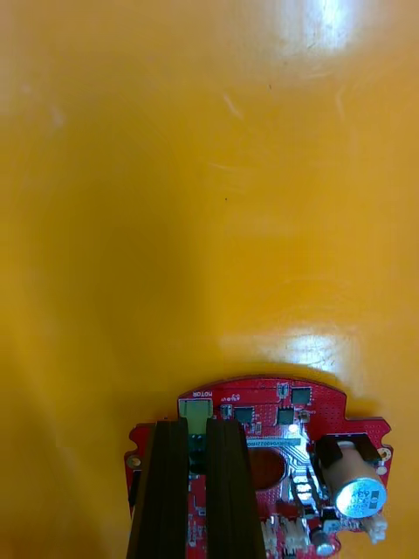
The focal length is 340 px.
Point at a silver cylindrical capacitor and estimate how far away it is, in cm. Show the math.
Position in the image: (353, 486)
Endpoints: (337, 461), (373, 515)
Span in pixels = √((373 − 337)² + (515 − 461)²) = 65 px
True span ≈ 1.8 cm
Distance from the camera = focal length × true span / span in pixels = 340 × 1.8 / 65 = 9.4 cm
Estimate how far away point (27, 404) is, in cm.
11.3
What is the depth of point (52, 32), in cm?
7.0
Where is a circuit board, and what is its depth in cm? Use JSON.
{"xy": [283, 425], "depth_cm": 10.6}
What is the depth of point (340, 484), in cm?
9.7
